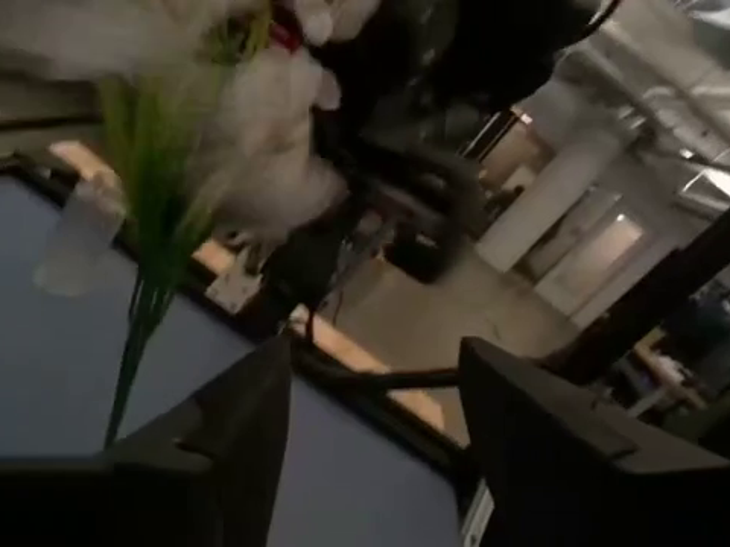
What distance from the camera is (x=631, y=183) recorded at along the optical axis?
5102 millimetres

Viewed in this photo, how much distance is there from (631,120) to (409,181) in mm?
5588

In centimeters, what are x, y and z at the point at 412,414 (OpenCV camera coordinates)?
(7.1, 21.3, 75.0)

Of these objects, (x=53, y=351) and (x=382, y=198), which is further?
(x=53, y=351)

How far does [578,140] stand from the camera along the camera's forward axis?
5.04m

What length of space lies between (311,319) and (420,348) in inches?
108.40

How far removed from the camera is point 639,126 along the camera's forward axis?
16.208 feet

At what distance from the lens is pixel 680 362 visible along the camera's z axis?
16.749ft

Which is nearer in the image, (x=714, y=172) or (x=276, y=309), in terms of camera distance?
(x=276, y=309)

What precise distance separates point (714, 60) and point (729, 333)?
2.72m

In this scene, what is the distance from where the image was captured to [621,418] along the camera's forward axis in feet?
0.23

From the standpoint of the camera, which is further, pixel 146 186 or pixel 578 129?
pixel 578 129

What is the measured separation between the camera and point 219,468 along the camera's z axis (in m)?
0.06

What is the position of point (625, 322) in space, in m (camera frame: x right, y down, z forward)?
(0.316, 0.060, 0.615)

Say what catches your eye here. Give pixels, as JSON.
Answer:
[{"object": "white veined flower spray", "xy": [272, 137]}, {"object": "clear vase", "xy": [75, 242]}]

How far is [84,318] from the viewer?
1.616ft

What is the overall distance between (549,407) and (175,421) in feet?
0.18

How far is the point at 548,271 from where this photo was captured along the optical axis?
216.09 inches
